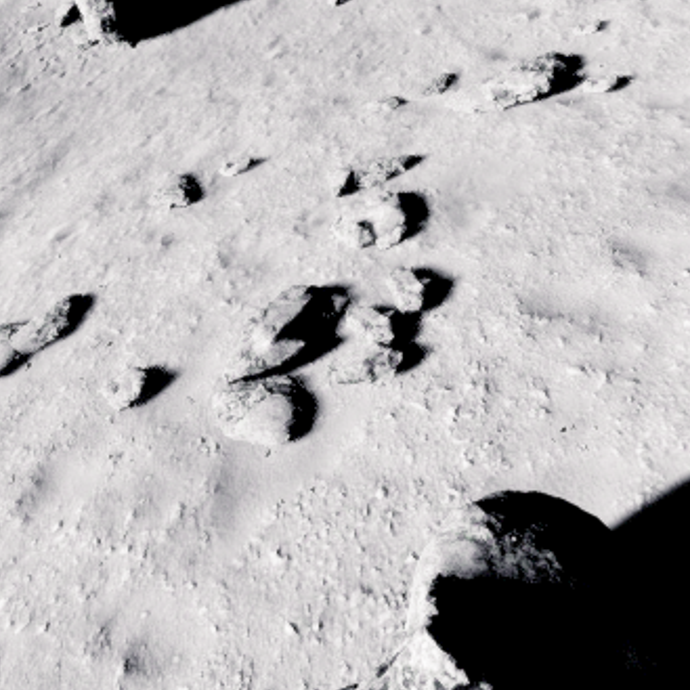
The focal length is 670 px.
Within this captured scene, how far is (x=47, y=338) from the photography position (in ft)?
28.6

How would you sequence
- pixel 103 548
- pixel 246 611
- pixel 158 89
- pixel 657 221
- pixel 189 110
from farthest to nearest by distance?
pixel 158 89, pixel 189 110, pixel 657 221, pixel 103 548, pixel 246 611

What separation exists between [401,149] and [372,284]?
10.2 ft

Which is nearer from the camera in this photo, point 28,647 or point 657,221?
point 28,647

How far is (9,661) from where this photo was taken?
5663 millimetres

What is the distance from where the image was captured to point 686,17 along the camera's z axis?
10.0 meters

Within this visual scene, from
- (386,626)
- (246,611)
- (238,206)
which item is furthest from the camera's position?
(238,206)

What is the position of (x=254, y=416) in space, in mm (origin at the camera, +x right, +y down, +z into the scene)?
(-769, 608, 6373)

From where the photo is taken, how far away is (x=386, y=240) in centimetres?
785

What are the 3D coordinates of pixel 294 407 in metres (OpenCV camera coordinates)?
(-0.41, 0.54, 6.31)

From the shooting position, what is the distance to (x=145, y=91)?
14.8 metres

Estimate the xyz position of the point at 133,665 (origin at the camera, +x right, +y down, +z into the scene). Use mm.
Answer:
(-1405, 2169, 5232)

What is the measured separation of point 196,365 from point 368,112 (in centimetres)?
574

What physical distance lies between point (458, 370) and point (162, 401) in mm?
3063

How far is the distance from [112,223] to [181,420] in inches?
195

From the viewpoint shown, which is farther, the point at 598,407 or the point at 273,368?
the point at 273,368

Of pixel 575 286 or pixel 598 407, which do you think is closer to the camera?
pixel 598 407

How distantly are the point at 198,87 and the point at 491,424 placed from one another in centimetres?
1126

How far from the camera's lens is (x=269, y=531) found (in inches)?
220

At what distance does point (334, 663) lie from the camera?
466cm

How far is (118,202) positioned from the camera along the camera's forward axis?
36.6 feet

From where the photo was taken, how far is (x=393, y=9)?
14155mm

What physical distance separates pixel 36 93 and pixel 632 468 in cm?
1621
